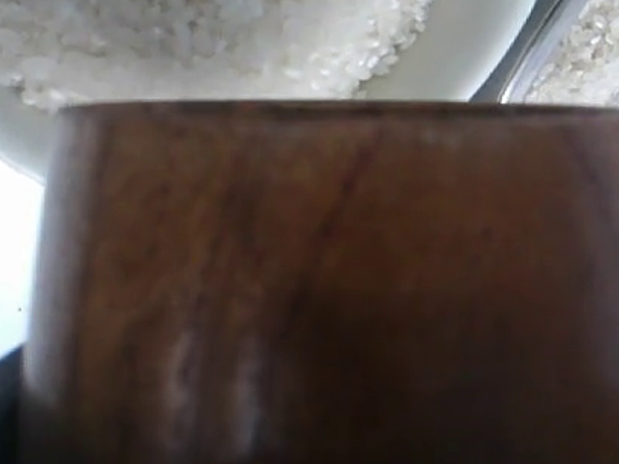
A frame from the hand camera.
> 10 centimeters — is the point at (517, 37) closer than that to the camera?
No
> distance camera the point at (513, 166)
7.3 centimeters
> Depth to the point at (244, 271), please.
7.0 centimeters
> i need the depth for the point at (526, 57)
19.7 centimeters
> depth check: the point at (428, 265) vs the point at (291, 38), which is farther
The point at (291, 38)
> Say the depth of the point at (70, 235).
8.0 centimeters
